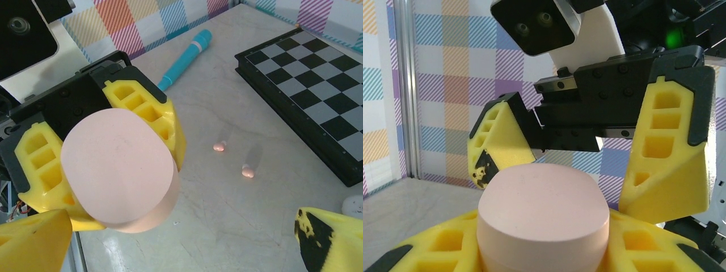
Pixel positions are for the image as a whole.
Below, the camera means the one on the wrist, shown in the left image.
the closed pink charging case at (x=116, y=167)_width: 40mm
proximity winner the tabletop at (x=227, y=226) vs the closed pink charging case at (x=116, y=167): the closed pink charging case
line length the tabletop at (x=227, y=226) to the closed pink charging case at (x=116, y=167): 315mm
